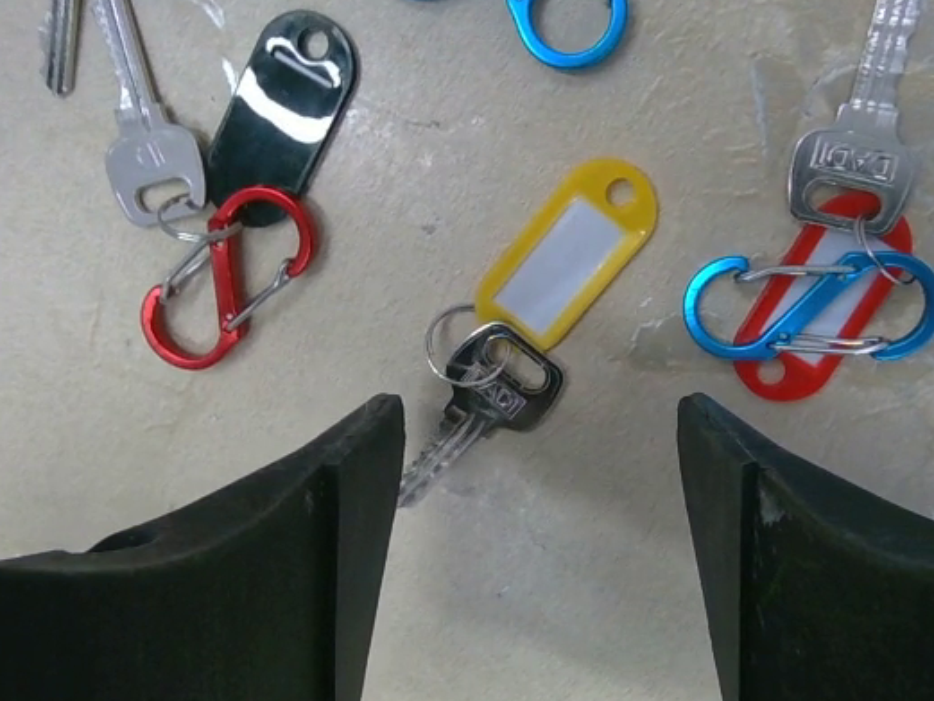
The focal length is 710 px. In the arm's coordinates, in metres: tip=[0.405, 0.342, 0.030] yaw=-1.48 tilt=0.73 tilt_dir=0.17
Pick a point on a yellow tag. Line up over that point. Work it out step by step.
Yellow tag: at (565, 268)
Where the gripper would land: (543, 393)
Gap right in the image ≈ 0.006 m
Gap up in the image ≈ 0.029 m
Image right, in the arm's axes = (cos(yaw), sin(yaw)) = (cos(-1.48), sin(-1.48)) = (0.091, -0.996)
Image up, in the arm's axes = (-sin(yaw), cos(yaw)) = (0.996, 0.091)
Move = gap right × image right + gap up × image up = 0.006 × (0.091, -0.996) + 0.029 × (0.996, 0.091) = (0.029, -0.003) m
Goal = tip + move = (0.405, 0.342) + (0.029, -0.003) = (0.434, 0.339) m
Distance to move = √(0.029² + (-0.003)²) = 0.029 m
Lined up to begin with (within 0.02 m)? 0.029 ≥ 0.02, so no
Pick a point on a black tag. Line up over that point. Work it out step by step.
Black tag: at (282, 83)
Where the gripper would land: (543, 393)
Gap right in the image ≈ -0.055 m
Gap up in the image ≈ 0.069 m
Image right, in the arm's axes = (cos(yaw), sin(yaw)) = (cos(-1.48), sin(-1.48)) = (0.091, -0.996)
Image up, in the arm's axes = (-sin(yaw), cos(yaw)) = (0.996, 0.091)
Move = gap right × image right + gap up × image up = -0.055 × (0.091, -0.996) + 0.069 × (0.996, 0.091) = (0.064, 0.061) m
Goal = tip + move = (0.405, 0.342) + (0.064, 0.061) = (0.469, 0.403) m
Distance to move = √(0.064² + 0.061²) = 0.088 m
Lined up to begin with (within 0.02 m)? 0.088 ≥ 0.02, so no
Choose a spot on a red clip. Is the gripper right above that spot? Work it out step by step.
Red clip: at (162, 328)
Where the gripper would land: (543, 393)
Gap right in the image ≈ -0.090 m
Gap up in the image ≈ 0.015 m
Image right, in the arm's axes = (cos(yaw), sin(yaw)) = (cos(-1.48), sin(-1.48)) = (0.091, -0.996)
Image up, in the arm's axes = (-sin(yaw), cos(yaw)) = (0.996, 0.091)
Move = gap right × image right + gap up × image up = -0.090 × (0.091, -0.996) + 0.015 × (0.996, 0.091) = (0.007, 0.091) m
Goal = tip + move = (0.405, 0.342) + (0.007, 0.091) = (0.412, 0.433) m
Distance to move = √(0.007² + 0.091²) = 0.091 m
Lined up (within 0.02 m)? 0.091 ≥ 0.02, so no
